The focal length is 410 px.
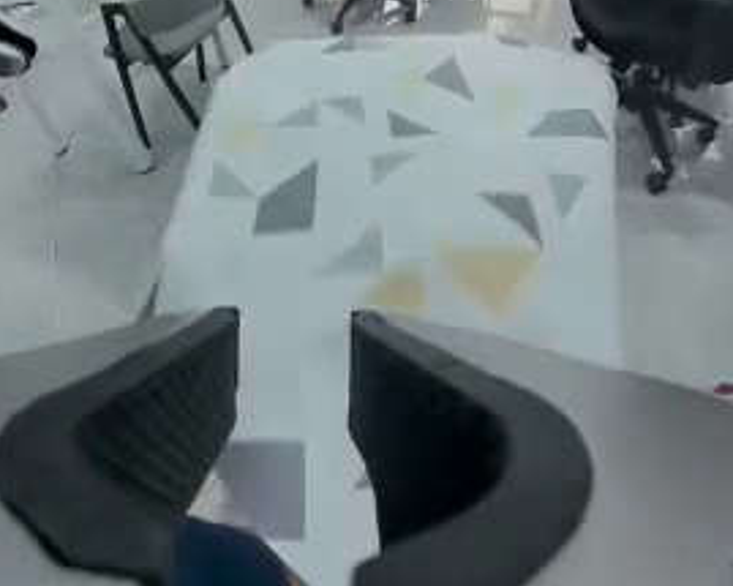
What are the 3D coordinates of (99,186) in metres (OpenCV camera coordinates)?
(-1.002, -0.331, 1.329)

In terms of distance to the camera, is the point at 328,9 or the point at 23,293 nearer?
the point at 23,293

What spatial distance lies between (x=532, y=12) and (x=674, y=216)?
1.30m

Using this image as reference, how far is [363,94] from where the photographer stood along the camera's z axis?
0.50 m

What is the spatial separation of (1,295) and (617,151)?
2.15 meters

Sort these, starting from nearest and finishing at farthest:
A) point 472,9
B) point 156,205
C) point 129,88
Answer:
point 129,88 → point 156,205 → point 472,9

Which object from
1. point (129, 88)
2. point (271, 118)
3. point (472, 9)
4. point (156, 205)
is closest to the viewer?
point (271, 118)

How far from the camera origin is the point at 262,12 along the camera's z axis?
1.86 meters

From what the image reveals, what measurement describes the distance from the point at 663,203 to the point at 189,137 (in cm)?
169.4

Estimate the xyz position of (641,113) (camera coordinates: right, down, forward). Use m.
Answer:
(0.963, -0.518, 1.215)

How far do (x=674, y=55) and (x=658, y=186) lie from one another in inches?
16.73

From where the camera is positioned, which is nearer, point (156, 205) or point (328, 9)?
point (156, 205)

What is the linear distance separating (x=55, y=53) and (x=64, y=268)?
1773mm

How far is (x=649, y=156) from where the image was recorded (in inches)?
50.20

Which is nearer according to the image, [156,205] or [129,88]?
[129,88]

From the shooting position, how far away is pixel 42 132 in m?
1.48

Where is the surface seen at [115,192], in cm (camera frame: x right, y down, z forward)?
(-91.2, -30.9, 131.6)

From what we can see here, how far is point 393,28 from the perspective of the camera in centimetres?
170.1

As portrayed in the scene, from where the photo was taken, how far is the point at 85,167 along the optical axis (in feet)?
4.50

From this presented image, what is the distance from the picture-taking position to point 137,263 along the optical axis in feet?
3.92

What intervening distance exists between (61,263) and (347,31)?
162.1cm

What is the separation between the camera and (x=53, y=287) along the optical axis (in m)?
1.15

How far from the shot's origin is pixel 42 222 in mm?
1260
